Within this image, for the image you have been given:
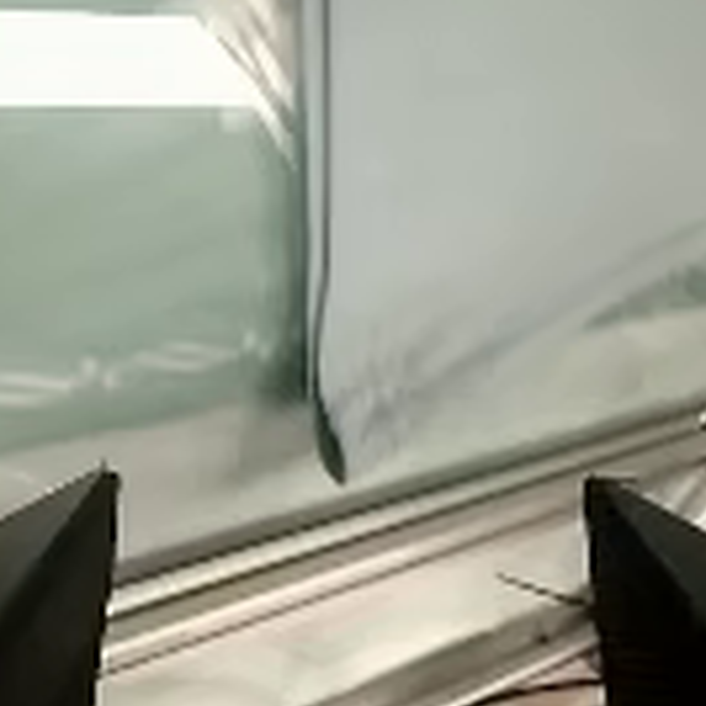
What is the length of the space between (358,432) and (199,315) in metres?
0.08

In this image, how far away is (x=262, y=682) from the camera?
0.39m

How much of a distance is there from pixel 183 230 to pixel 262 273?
0.03 m

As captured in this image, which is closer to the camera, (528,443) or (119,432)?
(119,432)

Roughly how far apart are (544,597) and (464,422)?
14.5 centimetres

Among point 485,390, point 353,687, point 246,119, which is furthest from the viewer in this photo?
point 353,687

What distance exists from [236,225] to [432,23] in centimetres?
5.1

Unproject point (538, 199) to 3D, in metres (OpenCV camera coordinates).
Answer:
(0.042, -0.035, 0.289)

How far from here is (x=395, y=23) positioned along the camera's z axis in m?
0.22

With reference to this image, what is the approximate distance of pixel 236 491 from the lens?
30.5 cm

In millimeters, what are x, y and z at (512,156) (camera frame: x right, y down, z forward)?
(34, -42, 272)

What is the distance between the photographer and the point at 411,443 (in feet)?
1.11

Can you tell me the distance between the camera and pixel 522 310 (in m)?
0.32

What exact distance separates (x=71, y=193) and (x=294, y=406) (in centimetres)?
9.8

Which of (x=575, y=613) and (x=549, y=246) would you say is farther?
(x=575, y=613)

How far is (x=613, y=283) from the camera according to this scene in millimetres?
339

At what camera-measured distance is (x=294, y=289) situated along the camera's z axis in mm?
261

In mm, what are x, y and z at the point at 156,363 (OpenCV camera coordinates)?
(-39, 2, 253)

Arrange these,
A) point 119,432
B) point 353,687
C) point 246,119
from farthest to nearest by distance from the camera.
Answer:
point 353,687, point 119,432, point 246,119

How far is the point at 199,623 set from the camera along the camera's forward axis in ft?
1.09

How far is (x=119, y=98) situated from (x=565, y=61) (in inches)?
3.95

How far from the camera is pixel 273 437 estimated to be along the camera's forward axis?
29.7 cm
